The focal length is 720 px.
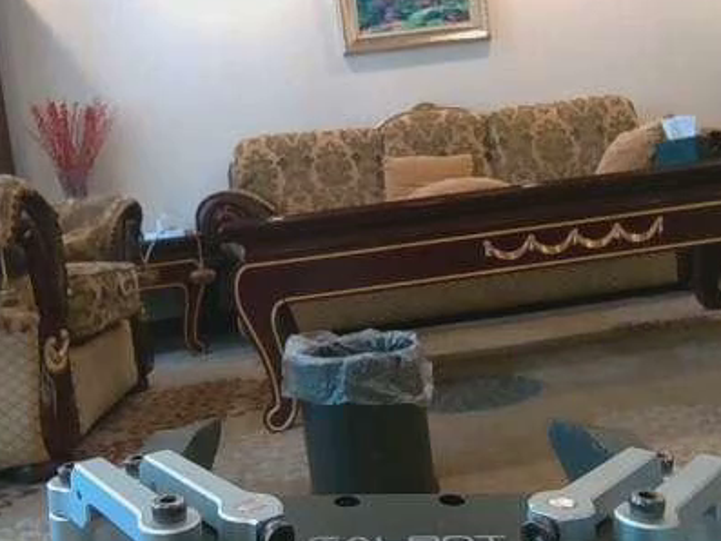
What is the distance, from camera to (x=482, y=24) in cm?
388.5

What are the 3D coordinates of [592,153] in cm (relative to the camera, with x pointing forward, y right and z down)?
(361.5, 116.3, -58.6)

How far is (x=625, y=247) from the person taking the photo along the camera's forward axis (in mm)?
1760

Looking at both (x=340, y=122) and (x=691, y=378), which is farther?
(x=340, y=122)

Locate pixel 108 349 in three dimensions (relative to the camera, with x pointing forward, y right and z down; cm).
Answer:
(204.8, -72.7, 22.8)

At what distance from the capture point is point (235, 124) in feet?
12.501

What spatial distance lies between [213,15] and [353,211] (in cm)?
256.6

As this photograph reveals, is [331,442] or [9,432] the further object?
[9,432]

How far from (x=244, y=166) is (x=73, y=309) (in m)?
1.896

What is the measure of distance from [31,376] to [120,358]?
632 millimetres

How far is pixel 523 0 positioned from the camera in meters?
3.903

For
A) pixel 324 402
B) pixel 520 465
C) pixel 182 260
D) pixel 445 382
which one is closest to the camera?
pixel 324 402

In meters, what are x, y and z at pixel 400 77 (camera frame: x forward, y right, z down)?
(3.874, 0.213, -1.042)

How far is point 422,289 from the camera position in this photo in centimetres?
287.6

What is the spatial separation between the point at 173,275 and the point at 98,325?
119.1 cm

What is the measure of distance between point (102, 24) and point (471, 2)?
196.5cm

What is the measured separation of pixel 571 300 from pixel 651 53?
1.748 m

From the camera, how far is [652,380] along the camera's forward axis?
69.36 inches

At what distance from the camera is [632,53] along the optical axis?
12.982 ft

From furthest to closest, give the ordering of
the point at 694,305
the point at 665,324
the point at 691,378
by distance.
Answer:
the point at 694,305 → the point at 665,324 → the point at 691,378

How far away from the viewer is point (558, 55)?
3.929 meters

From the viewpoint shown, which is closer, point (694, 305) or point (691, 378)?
point (691, 378)

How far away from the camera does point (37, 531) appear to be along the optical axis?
4.198 feet
